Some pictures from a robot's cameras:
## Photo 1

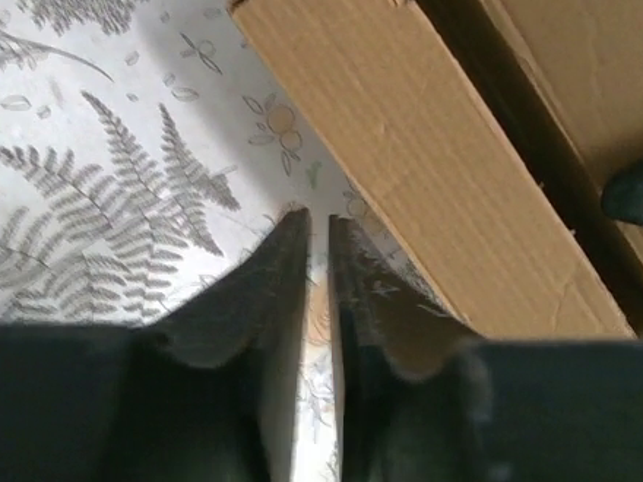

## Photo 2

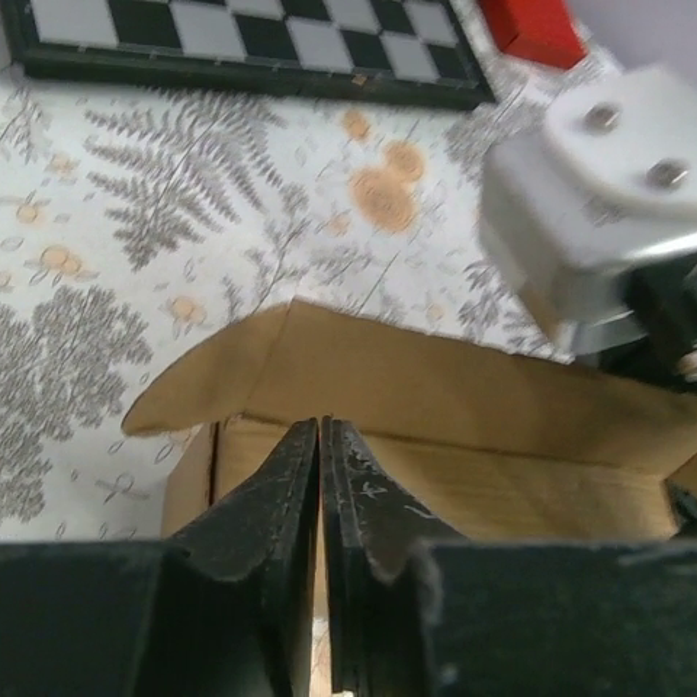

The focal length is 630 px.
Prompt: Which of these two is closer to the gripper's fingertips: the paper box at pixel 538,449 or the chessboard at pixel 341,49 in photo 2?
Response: paper box

